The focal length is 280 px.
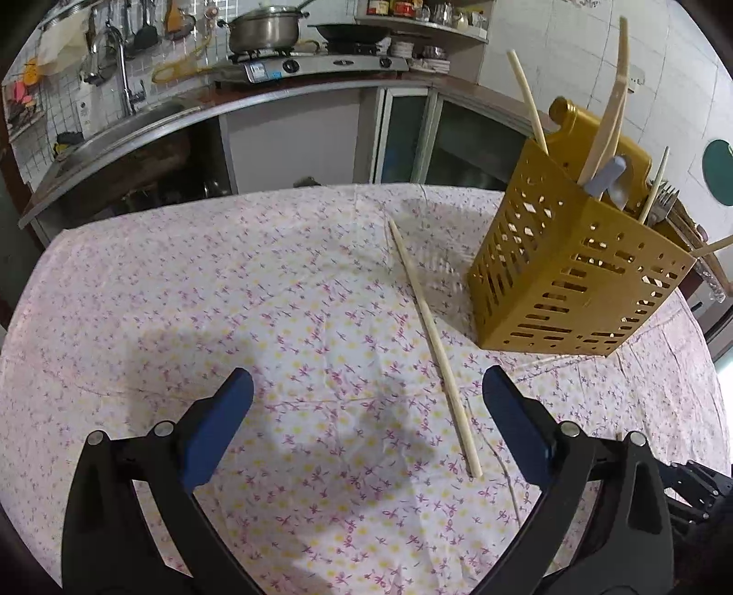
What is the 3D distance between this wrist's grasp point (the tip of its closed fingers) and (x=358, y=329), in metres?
0.06

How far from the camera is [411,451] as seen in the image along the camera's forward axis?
0.14 m

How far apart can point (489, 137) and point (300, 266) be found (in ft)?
3.76

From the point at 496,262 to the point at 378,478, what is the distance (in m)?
0.16

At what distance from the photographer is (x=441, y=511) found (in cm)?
11.7

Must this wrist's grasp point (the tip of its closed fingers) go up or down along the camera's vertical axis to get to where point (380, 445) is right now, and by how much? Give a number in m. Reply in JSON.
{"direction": "down", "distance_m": 0.050}

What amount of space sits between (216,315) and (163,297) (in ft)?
0.18

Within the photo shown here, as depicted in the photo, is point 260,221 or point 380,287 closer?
point 380,287

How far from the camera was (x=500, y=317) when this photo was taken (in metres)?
0.17

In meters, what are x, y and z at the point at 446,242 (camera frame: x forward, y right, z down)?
(0.250, 0.073, -0.045)

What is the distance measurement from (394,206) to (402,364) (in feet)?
0.54

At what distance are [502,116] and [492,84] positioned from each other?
26.10 inches

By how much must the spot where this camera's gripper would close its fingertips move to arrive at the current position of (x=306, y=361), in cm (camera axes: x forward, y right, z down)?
(3.6, -3.6, 0.8)

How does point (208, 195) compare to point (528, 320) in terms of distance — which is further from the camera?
point (208, 195)

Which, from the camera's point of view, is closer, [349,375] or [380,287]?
[349,375]

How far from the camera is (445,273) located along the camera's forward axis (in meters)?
0.23

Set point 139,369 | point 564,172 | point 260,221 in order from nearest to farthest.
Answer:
point 564,172
point 139,369
point 260,221

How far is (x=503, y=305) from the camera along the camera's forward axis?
16.3 centimetres

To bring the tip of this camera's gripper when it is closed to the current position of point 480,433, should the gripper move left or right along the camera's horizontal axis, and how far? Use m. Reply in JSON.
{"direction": "right", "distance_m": 0.070}

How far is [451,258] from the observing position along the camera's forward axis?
0.24 m

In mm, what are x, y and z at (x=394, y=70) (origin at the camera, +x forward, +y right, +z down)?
(874, 112, -887)

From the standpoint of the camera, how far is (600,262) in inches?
4.67

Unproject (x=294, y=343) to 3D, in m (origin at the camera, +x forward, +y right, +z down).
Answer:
(0.173, -0.045, 0.032)

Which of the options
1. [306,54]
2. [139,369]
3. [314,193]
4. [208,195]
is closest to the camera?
[139,369]

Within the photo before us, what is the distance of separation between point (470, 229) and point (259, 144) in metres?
0.75

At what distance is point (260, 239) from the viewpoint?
9.08 inches

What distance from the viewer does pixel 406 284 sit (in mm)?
214
